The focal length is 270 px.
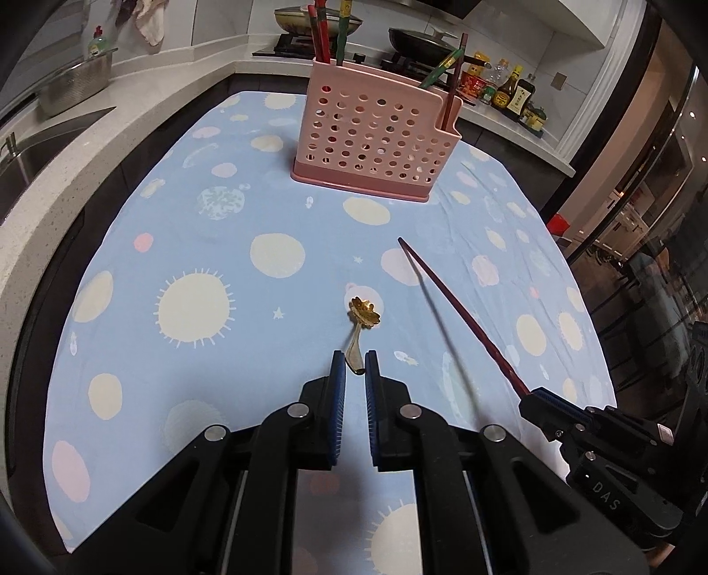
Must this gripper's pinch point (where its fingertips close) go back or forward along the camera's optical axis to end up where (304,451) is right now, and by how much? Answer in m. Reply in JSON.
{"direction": "back", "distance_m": 0.065}

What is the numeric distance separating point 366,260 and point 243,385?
0.154 meters

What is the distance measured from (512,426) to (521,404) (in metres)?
0.069

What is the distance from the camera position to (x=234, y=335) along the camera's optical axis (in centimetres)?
18.1

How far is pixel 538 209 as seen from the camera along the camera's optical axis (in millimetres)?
1017

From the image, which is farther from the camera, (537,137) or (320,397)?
(537,137)

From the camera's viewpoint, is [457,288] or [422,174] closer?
[457,288]

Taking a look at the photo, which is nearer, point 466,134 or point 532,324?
point 532,324

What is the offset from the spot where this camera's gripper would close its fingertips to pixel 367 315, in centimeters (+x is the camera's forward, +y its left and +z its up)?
(8.5, -1.0, 1.2)

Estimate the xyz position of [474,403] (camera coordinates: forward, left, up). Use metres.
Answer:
(0.197, -0.100, -0.097)

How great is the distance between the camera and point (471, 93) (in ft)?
3.028

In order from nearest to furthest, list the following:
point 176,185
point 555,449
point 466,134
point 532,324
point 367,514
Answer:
point 367,514 < point 555,449 < point 176,185 < point 532,324 < point 466,134

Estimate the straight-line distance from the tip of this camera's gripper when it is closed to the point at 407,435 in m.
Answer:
0.061

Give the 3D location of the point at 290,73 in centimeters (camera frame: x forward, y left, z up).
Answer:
(55.1, 17.5, 57.7)

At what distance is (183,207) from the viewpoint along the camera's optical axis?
0.229 m

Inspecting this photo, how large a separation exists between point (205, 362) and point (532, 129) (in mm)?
1422

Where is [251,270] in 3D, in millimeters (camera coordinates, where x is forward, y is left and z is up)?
(215, 86, 14)

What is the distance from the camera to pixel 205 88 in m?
0.396

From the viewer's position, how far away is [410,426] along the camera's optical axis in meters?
0.073

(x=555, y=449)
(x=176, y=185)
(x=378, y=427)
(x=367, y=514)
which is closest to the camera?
(x=378, y=427)

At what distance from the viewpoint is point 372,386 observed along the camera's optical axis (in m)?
0.097

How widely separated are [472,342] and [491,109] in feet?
3.757

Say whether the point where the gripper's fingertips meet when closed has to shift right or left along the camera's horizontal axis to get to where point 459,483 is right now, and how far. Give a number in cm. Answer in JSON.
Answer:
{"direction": "right", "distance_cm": 2.5}

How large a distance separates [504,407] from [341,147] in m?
0.308

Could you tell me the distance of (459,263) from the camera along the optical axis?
0.951ft

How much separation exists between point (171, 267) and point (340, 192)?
20.3 centimetres

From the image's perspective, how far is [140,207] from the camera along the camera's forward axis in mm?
213
